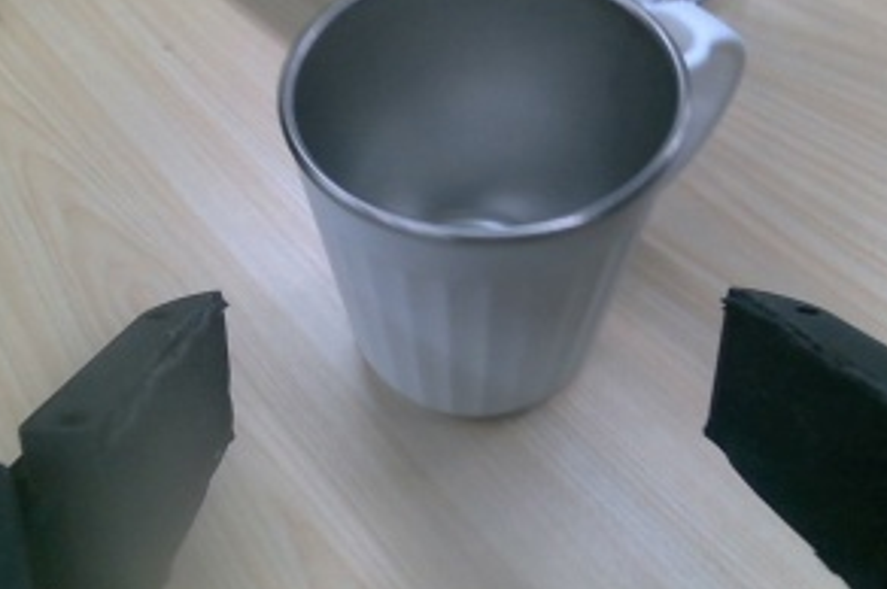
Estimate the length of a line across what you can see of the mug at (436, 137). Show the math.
Physical size: about 8.4 cm
Edge pixels: (288, 55), (628, 245)
Apparent size = sqrt((628 - 288)^2 + (245 - 55)^2) = 389 px
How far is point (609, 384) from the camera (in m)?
0.21
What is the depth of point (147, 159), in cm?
27.4
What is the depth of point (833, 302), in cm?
22.0
